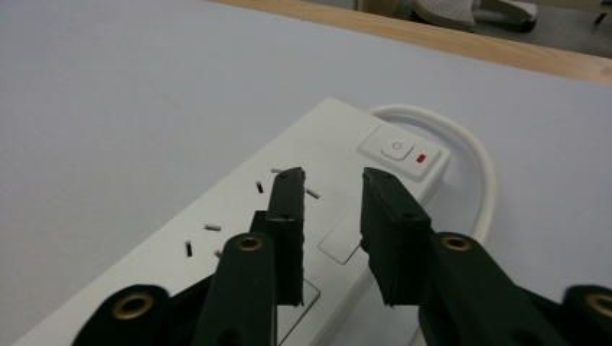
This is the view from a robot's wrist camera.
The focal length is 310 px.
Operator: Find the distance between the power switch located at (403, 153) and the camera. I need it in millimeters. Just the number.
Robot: 165
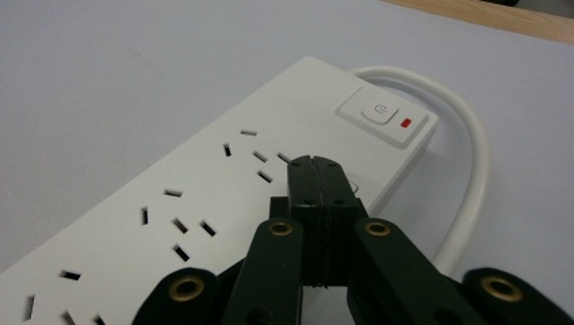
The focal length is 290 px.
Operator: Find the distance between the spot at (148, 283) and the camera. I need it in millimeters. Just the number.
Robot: 99
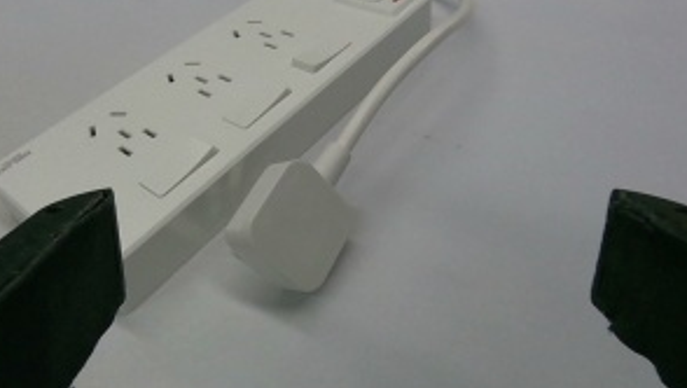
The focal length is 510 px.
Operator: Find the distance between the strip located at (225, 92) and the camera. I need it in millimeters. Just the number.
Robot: 218
